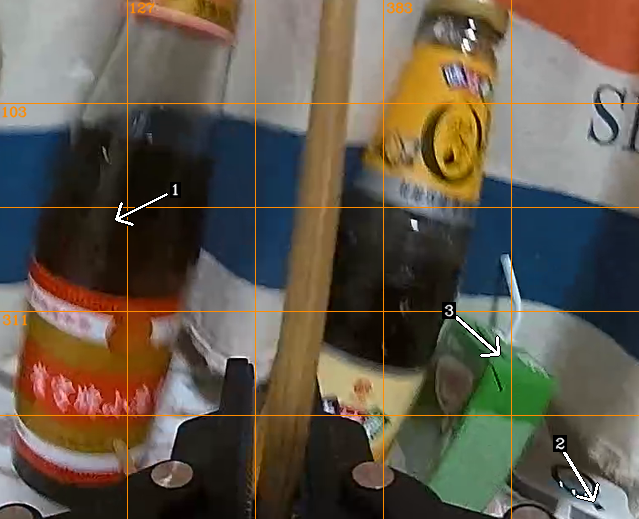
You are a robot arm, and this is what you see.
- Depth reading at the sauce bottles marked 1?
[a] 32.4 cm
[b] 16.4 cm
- [b] 16.4 cm
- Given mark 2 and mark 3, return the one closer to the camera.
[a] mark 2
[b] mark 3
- [b] mark 3
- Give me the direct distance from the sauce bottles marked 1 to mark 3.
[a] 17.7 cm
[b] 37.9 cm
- [a] 17.7 cm
